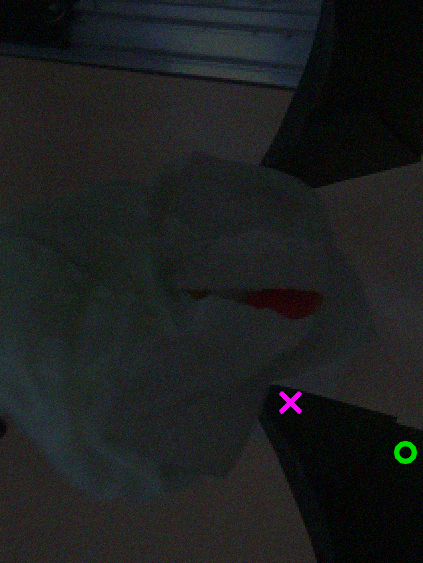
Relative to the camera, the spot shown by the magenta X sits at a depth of 132 millimeters.
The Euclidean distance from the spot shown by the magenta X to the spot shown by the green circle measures 45 millimeters.
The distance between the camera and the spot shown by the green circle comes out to 94 millimeters.
